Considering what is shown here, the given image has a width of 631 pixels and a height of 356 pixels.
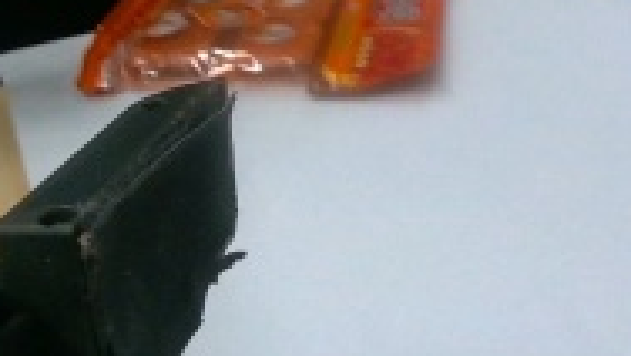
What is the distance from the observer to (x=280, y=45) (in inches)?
21.02

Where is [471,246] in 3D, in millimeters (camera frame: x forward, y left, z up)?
(370, -80, -35)

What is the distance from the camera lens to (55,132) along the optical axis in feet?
1.673

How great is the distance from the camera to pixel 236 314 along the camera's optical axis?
0.360 meters

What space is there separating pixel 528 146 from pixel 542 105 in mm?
47

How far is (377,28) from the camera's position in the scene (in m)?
0.553

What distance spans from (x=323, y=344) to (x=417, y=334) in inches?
1.65

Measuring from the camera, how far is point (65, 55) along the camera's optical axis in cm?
60.3

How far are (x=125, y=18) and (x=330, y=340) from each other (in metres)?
0.349

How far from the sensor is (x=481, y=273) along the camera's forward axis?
35.4 centimetres

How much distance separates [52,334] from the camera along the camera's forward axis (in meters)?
0.075

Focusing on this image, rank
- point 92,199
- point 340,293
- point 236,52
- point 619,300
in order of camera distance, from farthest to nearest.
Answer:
point 236,52 → point 340,293 → point 619,300 → point 92,199

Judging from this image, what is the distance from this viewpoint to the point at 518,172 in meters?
0.410

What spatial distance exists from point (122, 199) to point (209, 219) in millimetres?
20

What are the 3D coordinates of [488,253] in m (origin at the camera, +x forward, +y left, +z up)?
(0.364, -0.087, -0.038)

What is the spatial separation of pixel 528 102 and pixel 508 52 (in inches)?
2.81

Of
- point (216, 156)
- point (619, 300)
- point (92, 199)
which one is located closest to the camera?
point (92, 199)

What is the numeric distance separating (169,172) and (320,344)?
26.6 cm

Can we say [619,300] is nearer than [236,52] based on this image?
Yes

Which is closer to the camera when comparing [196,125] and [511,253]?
[196,125]

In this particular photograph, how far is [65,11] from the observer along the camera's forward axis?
4.261 ft

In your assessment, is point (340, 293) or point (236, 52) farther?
point (236, 52)

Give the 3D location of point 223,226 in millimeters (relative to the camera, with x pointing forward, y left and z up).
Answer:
(99, 11, -6)
